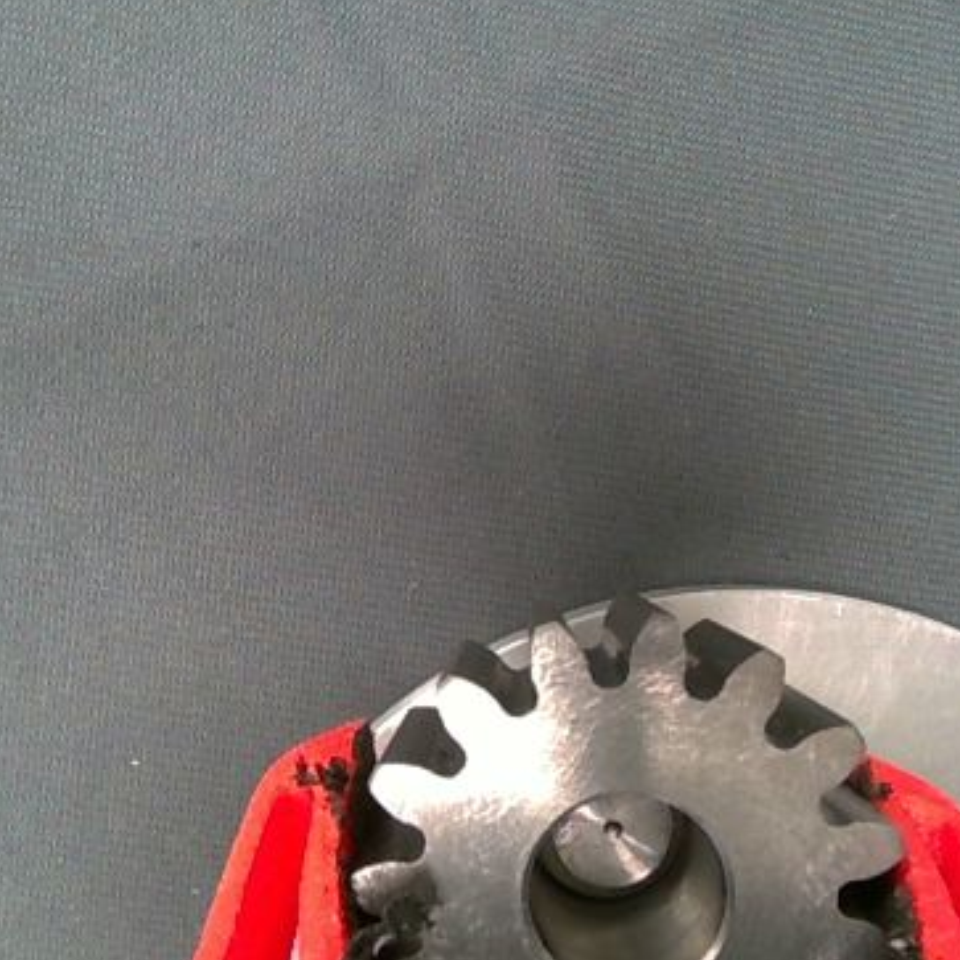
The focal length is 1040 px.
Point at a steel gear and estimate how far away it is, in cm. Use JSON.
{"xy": [643, 834], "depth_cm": 9.0}
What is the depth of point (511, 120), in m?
0.125
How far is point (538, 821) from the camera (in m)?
0.075
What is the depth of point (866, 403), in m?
0.132
